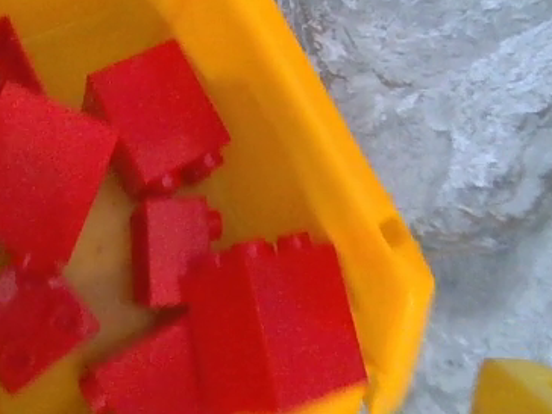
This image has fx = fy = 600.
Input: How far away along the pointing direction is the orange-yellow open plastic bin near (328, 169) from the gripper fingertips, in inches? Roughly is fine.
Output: It's 3 in.
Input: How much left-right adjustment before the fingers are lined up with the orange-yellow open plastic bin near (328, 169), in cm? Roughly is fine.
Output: 3 cm right or so.
